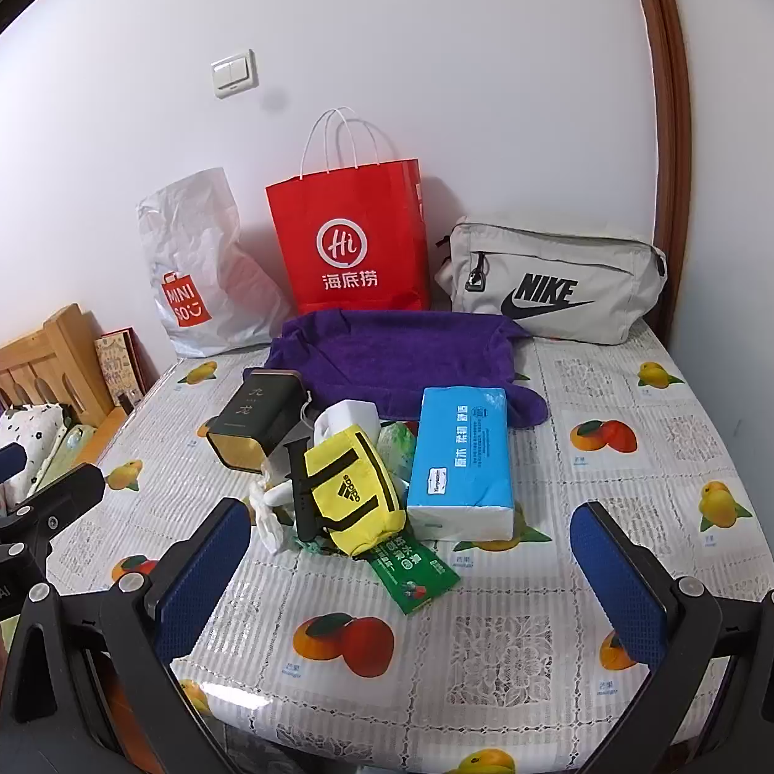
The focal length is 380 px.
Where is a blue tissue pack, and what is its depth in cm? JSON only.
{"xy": [461, 468], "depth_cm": 31.5}
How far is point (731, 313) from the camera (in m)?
0.459
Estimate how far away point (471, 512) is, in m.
0.292
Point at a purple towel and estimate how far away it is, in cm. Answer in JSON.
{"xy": [379, 357], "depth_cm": 56.5}
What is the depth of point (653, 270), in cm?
52.5
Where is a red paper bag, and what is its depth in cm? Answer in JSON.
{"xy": [352, 231], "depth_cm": 54.7}
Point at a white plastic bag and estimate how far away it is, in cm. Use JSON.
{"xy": [218, 301], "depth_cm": 54.8}
